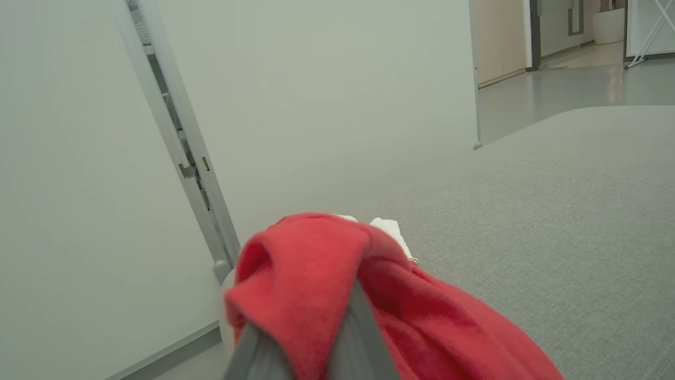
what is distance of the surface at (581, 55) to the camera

3974 millimetres

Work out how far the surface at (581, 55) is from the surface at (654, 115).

4050 millimetres

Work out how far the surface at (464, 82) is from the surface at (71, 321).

1310 millimetres

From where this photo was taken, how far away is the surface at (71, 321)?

669 millimetres

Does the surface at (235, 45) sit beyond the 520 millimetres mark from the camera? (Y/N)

Y

